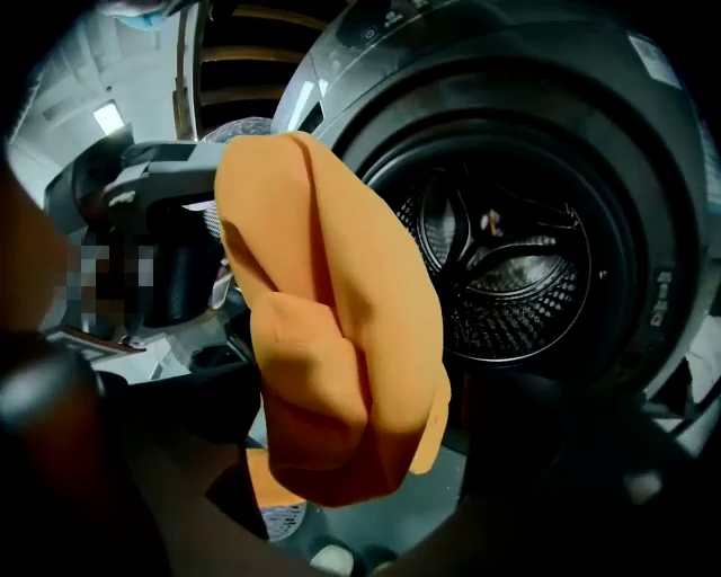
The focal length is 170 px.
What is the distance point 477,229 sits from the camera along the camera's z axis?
1.633 feet

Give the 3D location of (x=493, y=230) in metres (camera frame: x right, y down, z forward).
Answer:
(0.442, -0.179, 0.458)

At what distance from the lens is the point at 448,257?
59.2 cm

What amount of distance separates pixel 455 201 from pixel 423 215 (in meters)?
0.145

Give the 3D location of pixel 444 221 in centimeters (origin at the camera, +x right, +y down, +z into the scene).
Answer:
(29.9, -22.3, 53.9)

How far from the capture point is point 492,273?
0.504 m

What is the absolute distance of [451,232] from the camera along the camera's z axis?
536 mm

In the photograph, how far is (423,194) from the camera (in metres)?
0.535

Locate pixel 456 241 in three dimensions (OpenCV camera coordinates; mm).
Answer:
(338, -150, 532)

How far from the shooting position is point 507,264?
1.490 feet

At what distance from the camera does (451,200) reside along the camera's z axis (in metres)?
0.479

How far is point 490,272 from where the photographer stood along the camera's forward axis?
510 millimetres

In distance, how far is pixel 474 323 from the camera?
0.493 m

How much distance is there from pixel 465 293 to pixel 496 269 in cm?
14.5
